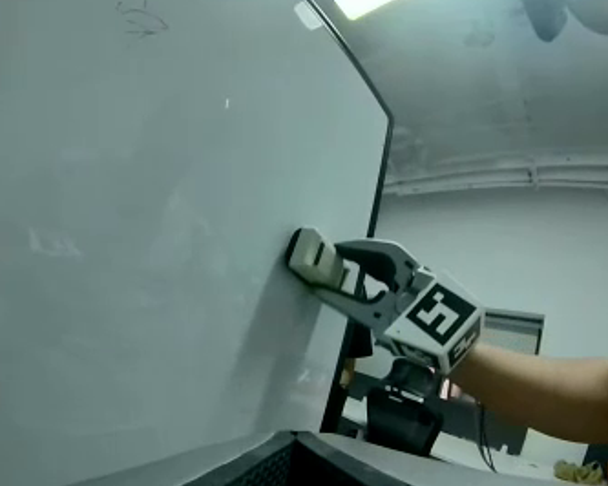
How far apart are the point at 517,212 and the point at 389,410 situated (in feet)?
6.043

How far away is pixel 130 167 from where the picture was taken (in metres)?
0.206

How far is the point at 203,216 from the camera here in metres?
0.258

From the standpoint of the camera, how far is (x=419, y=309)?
0.856 feet

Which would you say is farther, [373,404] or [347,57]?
[373,404]

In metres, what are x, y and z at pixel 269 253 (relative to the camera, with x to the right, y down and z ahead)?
(-0.040, 0.011, 0.320)

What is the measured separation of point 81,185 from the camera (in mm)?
176

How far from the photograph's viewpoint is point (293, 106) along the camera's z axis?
1.173 ft

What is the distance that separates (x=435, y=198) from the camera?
8.132 feet

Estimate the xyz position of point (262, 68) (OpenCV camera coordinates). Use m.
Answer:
(-0.049, -0.215, 0.318)

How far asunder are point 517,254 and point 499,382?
7.029 ft

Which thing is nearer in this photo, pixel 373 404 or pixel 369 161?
pixel 369 161

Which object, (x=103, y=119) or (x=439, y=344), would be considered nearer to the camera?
(x=103, y=119)

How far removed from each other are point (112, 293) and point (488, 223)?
2546 mm

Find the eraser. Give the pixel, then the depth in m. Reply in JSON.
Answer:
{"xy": [314, 258], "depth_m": 0.324}

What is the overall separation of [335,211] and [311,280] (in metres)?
0.129

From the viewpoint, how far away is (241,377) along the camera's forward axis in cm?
28.1

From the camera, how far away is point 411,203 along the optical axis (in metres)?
2.616
